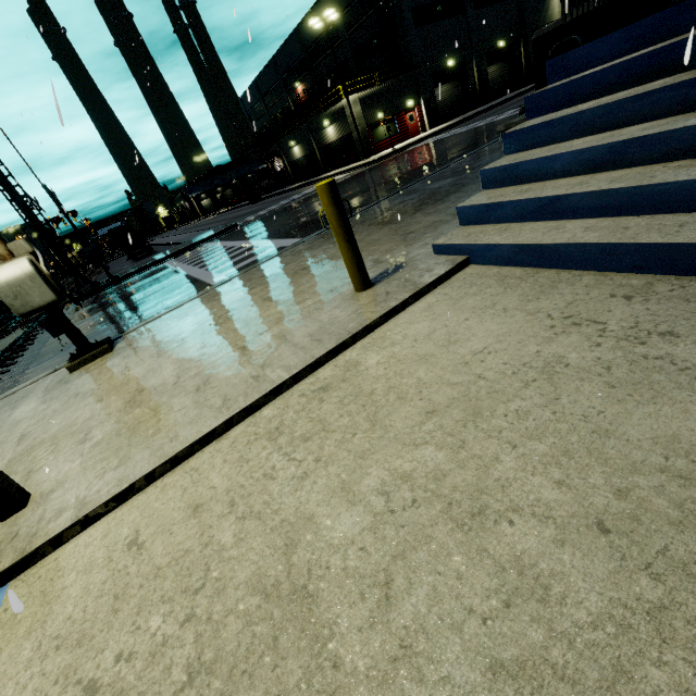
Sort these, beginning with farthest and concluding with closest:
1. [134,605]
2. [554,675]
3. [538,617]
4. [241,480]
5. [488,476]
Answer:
[241,480]
[134,605]
[488,476]
[538,617]
[554,675]

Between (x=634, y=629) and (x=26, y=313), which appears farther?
(x=26, y=313)

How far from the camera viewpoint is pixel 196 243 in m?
20.8

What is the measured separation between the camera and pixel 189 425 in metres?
2.84

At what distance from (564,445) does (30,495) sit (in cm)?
385

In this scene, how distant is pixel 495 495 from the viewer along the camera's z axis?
5.10ft

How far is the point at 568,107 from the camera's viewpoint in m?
4.00

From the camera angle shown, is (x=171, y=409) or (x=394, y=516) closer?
(x=394, y=516)

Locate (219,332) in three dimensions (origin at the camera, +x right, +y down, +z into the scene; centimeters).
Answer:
(-172, -21, 463)

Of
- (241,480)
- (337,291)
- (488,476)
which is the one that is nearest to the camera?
(488,476)

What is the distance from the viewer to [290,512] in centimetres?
188

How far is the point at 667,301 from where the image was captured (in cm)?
219

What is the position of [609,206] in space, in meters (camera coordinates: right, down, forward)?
(2.18, -1.18, 2.89)

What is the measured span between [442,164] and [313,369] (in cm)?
1208

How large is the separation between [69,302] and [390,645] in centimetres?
2288

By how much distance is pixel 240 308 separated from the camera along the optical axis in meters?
5.22

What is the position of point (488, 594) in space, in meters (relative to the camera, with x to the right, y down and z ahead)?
(0.51, 0.89, 1.26)

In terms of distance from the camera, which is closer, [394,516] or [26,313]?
[394,516]

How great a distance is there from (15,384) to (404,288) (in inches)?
335

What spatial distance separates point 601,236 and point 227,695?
353 centimetres

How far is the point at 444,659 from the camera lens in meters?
1.15

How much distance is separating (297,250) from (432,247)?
3977 mm

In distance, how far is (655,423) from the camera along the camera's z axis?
61.6 inches
